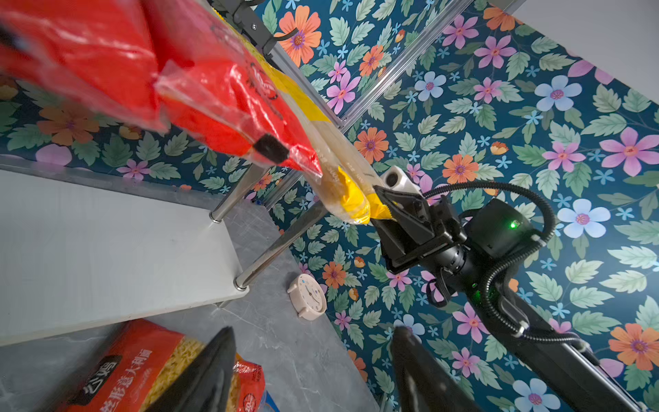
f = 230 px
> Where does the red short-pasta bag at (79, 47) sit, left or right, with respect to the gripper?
Left.
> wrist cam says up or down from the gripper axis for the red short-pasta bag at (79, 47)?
Up.
